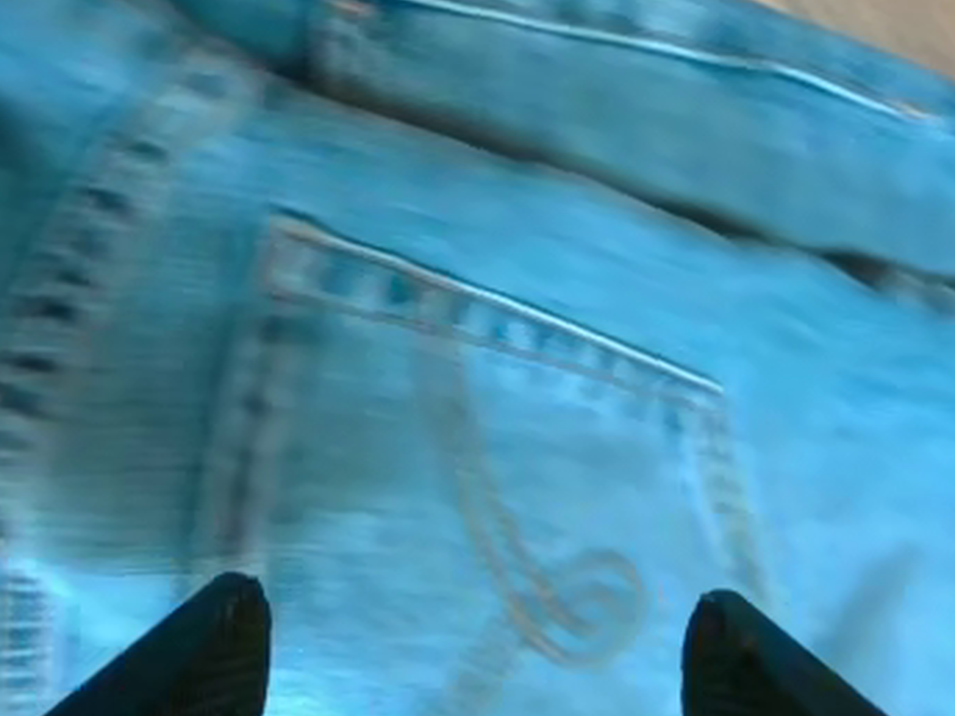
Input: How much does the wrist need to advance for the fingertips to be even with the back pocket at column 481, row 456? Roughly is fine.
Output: 12 cm in the pointing direction.
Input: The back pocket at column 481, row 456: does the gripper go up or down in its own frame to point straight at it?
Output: Go down.
